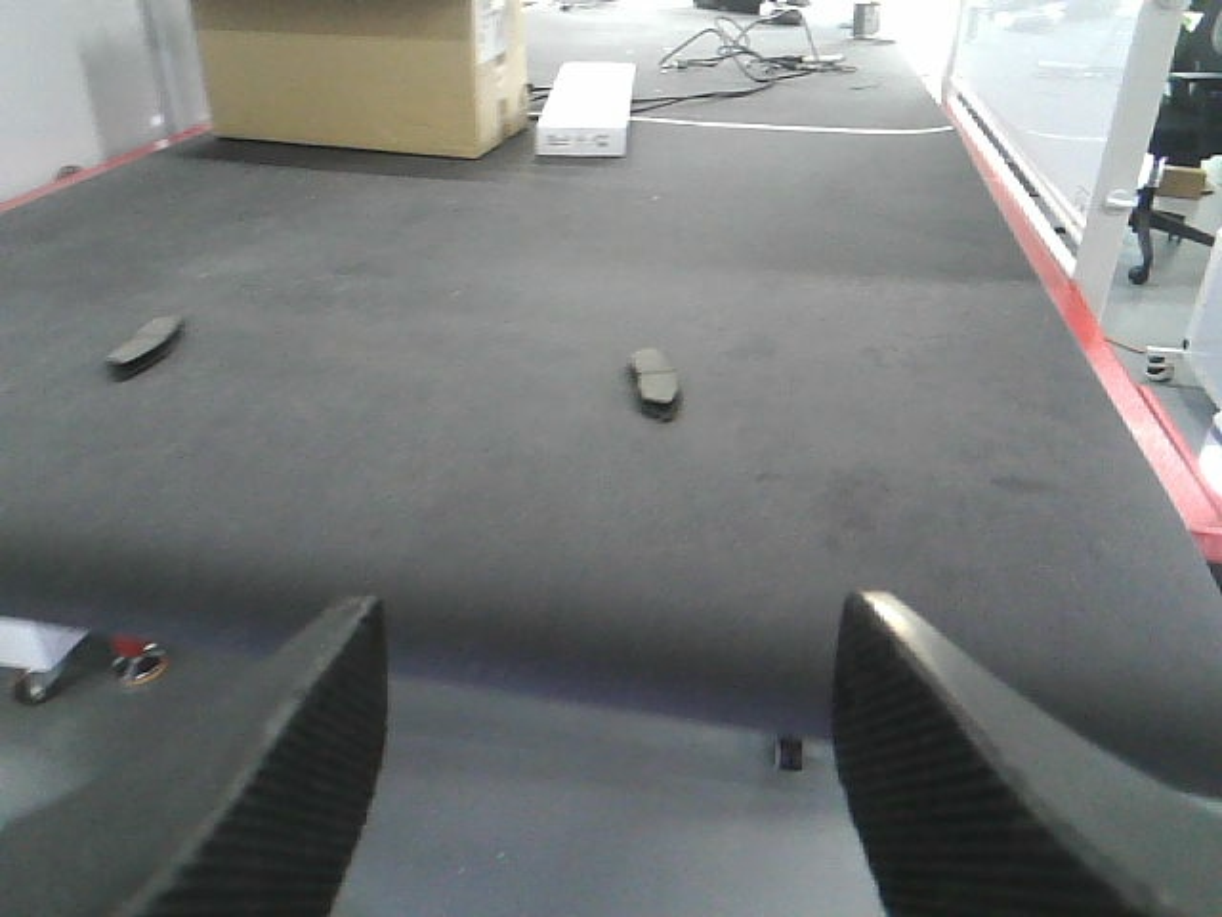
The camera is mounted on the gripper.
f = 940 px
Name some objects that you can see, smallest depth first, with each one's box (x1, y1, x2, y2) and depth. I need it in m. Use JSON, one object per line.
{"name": "small black object", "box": [628, 348, 682, 422], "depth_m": 0.779}
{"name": "small black object", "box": [107, 315, 185, 380], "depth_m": 0.843}
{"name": "cardboard box", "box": [193, 0, 529, 159], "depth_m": 1.413}
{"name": "white power supply box", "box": [535, 61, 636, 157], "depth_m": 1.555}
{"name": "black cable", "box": [529, 10, 855, 115], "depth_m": 2.204}

